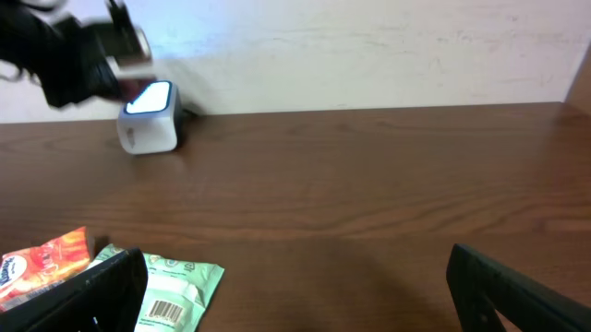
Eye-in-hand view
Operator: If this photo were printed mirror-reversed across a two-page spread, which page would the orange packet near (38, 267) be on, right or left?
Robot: right
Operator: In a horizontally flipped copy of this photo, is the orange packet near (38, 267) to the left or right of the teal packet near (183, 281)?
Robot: right
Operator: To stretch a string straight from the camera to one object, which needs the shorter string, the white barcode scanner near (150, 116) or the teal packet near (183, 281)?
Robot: the teal packet
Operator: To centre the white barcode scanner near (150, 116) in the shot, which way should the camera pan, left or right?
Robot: left
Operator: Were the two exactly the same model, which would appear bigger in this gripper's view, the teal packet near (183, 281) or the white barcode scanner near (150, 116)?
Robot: the teal packet
